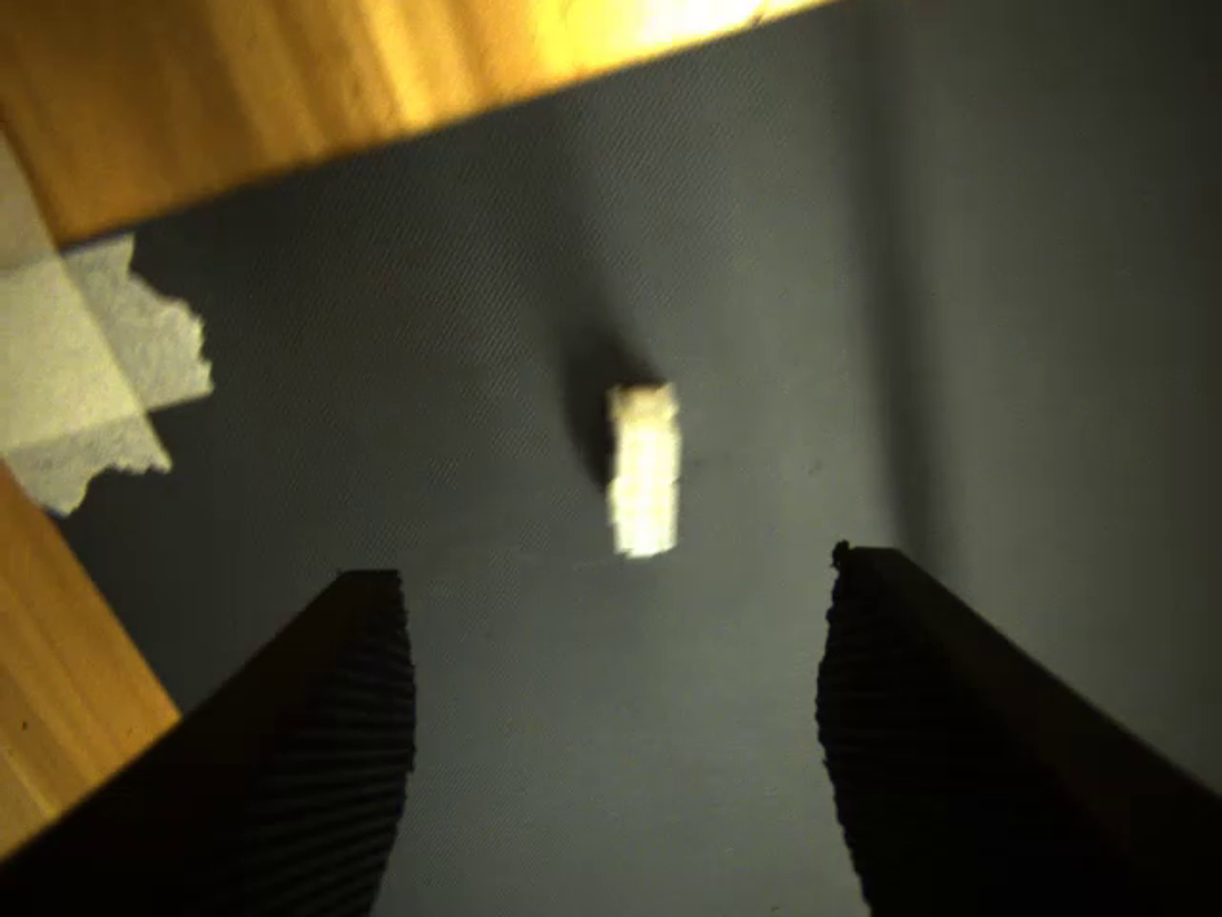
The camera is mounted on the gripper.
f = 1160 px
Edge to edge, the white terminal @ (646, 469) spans 1.4 cm.
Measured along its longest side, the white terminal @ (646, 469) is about 3.7 cm.
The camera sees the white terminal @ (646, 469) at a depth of 24.1 cm.
